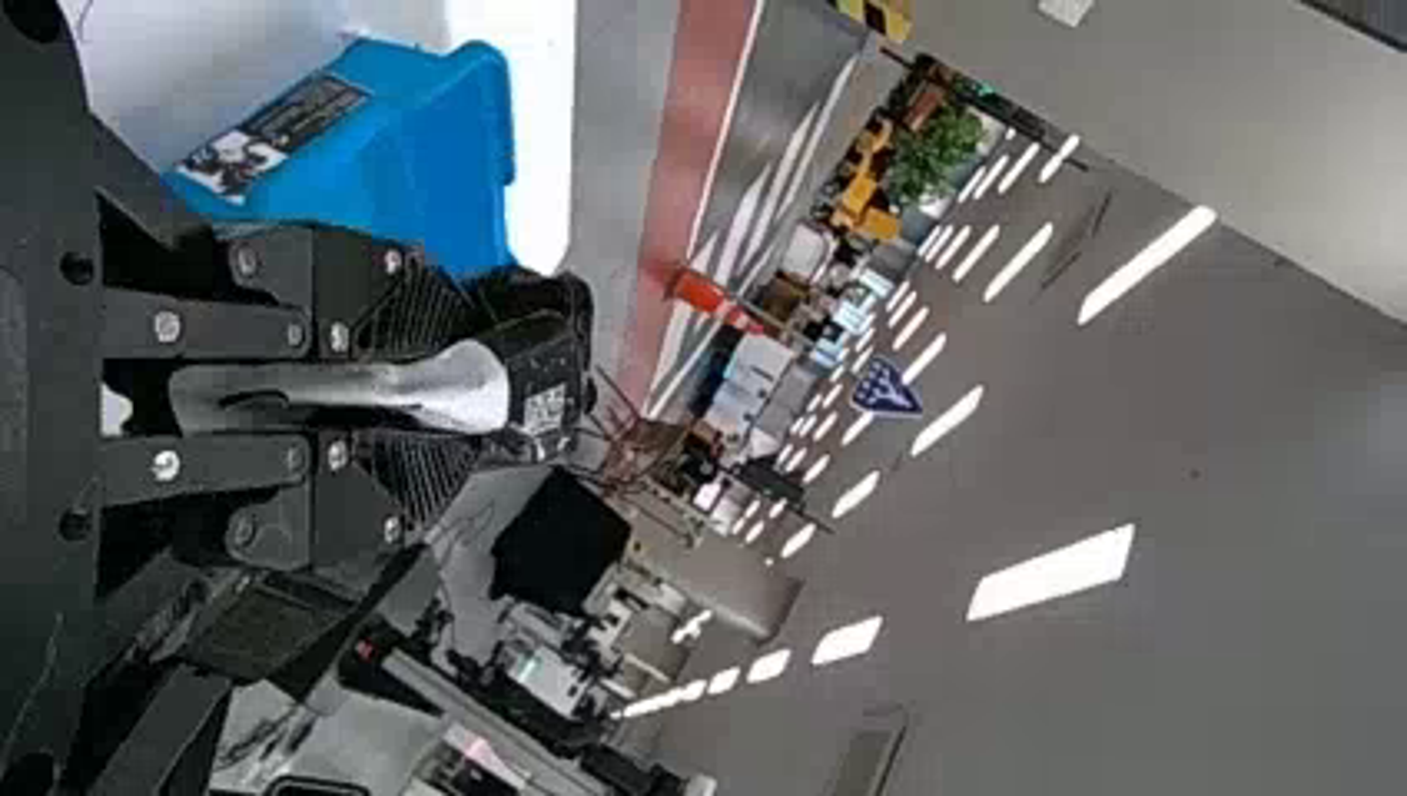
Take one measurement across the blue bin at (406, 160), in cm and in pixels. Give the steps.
True size ~ 17.2 cm
Edge pixels: (198, 152), (513, 162)
Size in the image = sqrt((513 - 198)**2 + (162 - 152)**2) = 315 px
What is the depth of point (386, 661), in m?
2.307
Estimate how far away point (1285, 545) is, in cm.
238.0
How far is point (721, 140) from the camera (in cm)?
403.2
